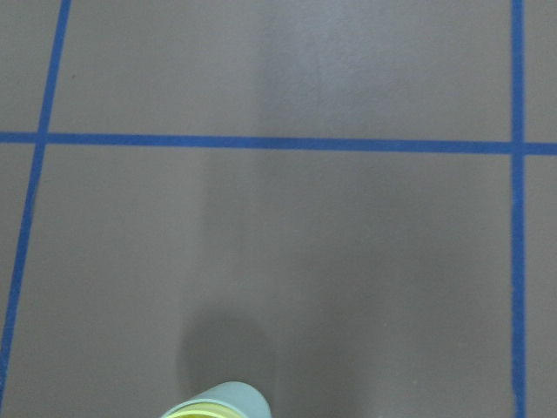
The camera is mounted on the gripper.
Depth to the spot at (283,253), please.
About 32.4 centimetres.
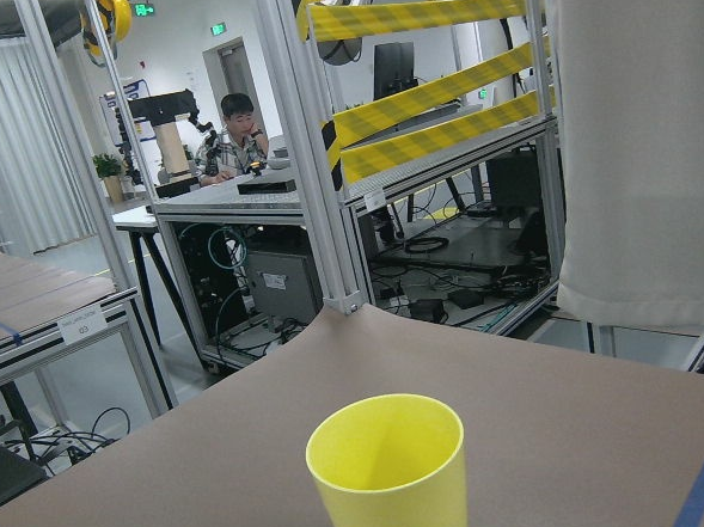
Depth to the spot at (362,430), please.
About 30.6 centimetres.
